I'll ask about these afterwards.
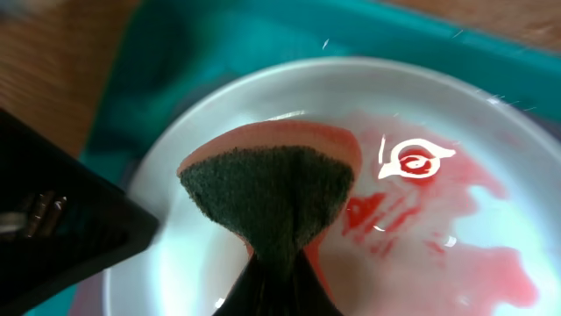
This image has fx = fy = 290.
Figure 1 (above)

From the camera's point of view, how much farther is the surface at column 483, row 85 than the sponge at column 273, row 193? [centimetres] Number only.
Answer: 3.3
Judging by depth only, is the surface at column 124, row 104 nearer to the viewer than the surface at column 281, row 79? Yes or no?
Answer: No
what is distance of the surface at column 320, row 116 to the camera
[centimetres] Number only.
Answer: 12.1
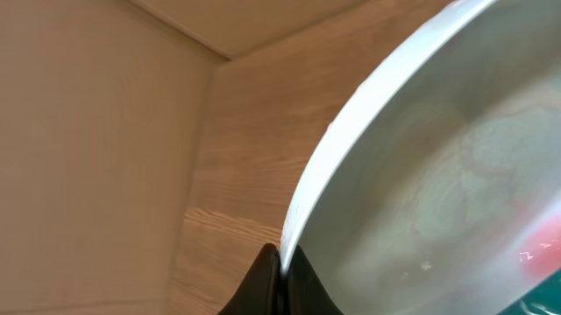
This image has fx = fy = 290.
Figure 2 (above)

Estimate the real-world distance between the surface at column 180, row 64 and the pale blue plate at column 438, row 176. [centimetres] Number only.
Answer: 68.8
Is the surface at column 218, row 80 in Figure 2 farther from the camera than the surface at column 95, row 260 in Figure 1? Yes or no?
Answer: Yes
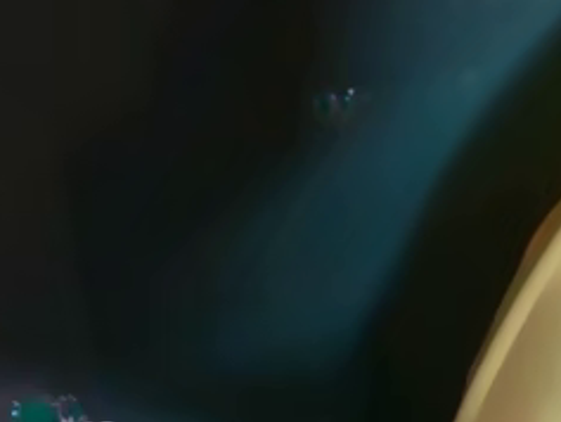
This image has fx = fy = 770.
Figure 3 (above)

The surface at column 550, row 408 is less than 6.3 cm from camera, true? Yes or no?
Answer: No
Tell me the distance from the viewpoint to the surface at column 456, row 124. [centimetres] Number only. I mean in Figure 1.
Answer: 10.8
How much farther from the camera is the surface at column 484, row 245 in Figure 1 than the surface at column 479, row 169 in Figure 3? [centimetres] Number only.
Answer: 3.4
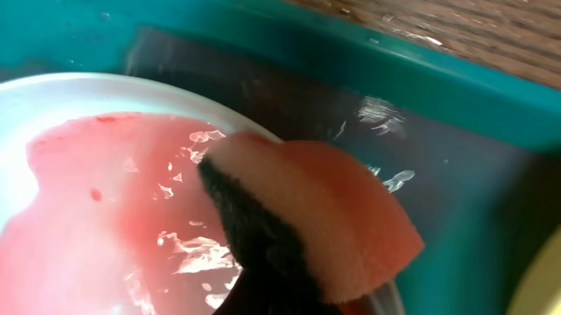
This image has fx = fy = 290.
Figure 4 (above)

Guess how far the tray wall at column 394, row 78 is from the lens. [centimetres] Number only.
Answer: 8.3
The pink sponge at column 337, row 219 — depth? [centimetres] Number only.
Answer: 7.8
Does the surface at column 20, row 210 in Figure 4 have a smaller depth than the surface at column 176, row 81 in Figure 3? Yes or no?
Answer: No
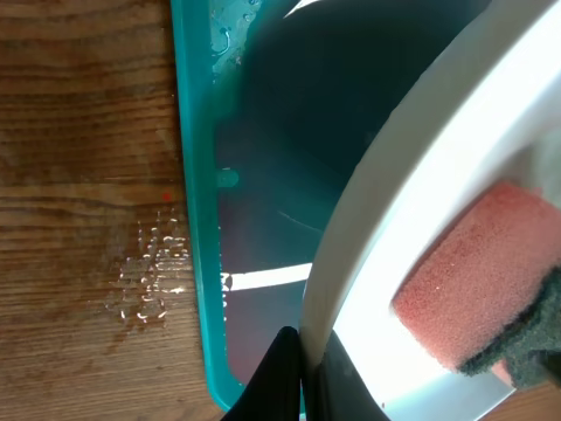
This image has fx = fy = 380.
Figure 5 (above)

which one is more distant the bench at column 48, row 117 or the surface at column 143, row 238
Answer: surface at column 143, row 238
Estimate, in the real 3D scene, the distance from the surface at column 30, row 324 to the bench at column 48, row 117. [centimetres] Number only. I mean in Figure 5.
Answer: 11.3
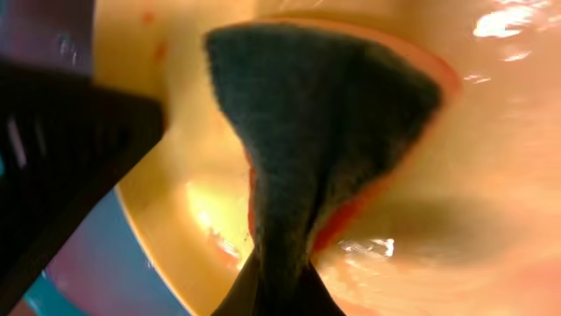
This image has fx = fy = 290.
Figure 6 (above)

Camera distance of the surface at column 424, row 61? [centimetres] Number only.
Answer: 7.0
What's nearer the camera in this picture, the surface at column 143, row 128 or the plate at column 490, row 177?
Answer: plate at column 490, row 177
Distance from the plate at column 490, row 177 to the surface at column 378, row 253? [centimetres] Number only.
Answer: 4.1
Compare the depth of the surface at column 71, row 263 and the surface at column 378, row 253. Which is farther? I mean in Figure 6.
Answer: surface at column 71, row 263
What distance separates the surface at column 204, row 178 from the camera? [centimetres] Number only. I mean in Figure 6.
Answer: 10.6
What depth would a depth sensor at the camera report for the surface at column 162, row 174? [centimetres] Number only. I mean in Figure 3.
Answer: 8.3
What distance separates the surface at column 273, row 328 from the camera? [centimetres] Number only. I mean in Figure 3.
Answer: 8.8
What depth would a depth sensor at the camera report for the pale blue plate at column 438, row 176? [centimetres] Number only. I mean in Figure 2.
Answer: 12.7
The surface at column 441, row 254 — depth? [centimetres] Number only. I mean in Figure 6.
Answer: 8.9
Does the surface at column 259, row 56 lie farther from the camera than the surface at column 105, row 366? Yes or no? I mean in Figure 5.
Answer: No
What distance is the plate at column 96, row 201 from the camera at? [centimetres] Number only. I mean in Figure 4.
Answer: 9.8
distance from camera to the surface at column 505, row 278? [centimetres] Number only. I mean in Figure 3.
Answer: 8.3
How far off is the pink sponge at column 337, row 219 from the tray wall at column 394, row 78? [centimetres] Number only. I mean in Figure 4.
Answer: 4.4
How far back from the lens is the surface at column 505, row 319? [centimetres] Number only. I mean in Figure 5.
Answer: 9.8
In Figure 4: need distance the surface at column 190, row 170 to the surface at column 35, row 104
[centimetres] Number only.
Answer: 5.3
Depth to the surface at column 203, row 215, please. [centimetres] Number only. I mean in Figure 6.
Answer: 11.4
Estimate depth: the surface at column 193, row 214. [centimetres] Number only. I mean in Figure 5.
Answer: 19.7
